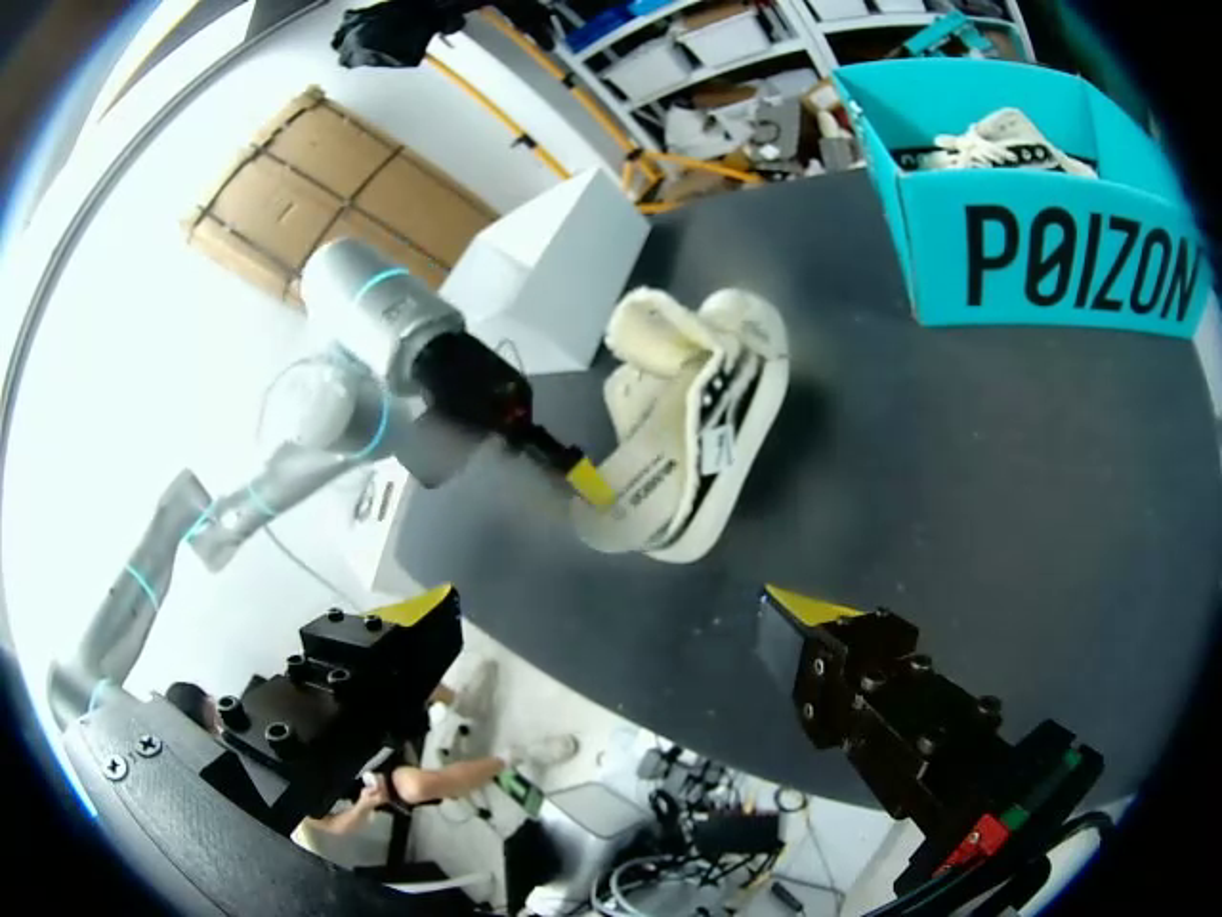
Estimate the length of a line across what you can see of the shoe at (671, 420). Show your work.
Actual size: about 13.3 cm
Opposite edges: (607, 408), (765, 438)
Apparent size = sqrt((765 - 607)^2 + (438 - 408)^2) = 161 px
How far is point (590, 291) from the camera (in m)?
0.517
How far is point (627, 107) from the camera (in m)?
1.717
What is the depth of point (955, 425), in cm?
22.3
